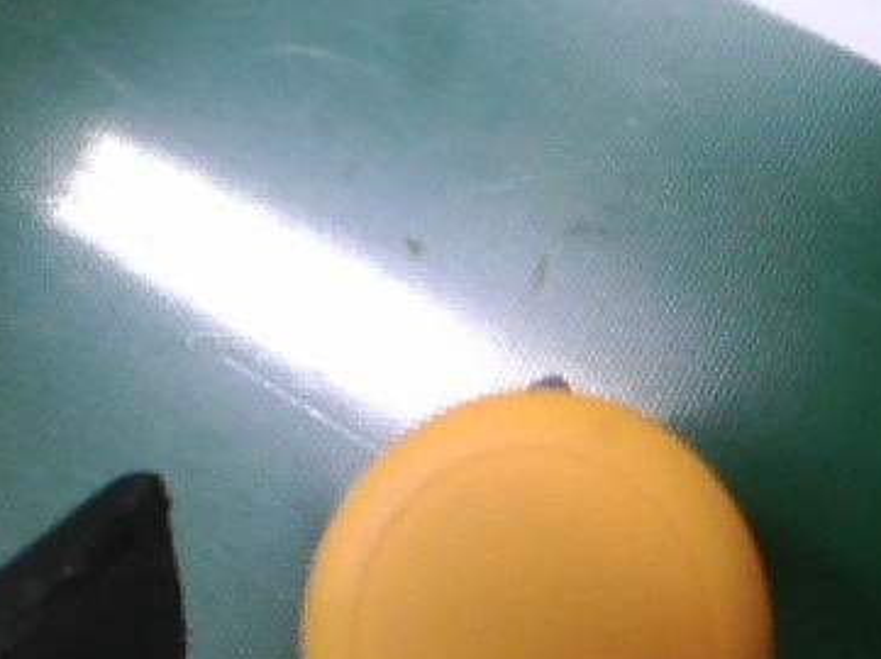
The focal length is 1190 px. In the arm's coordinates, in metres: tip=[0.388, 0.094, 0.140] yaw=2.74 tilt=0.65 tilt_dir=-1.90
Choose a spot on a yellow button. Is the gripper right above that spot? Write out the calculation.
Yellow button: pixel (540, 606)
Where the gripper would land: (577, 553)
Gap right in the picture ≈ -0.002 m
Gap up in the picture ≈ -0.004 m
Picture right, in the arm's axes = (cos(yaw), sin(yaw)) = (cos(2.74), sin(2.74)) = (-0.920, 0.391)
Picture up, in the arm's axes = (-sin(yaw), cos(yaw)) = (-0.391, -0.920)
Move = gap right · picture right + gap up · picture up = -0.002 · (-0.920, 0.391) + (-0.004) · (-0.391, -0.920) = (0.003, 0.003) m
Target = tip + move = (0.388, 0.094) + (0.003, 0.003) = (0.391, 0.097) m
Length of the move = √(0.003² + 0.003²) = 0.004 m
Lined up (within 0.02 m)? 0.004 < 0.02, so yes
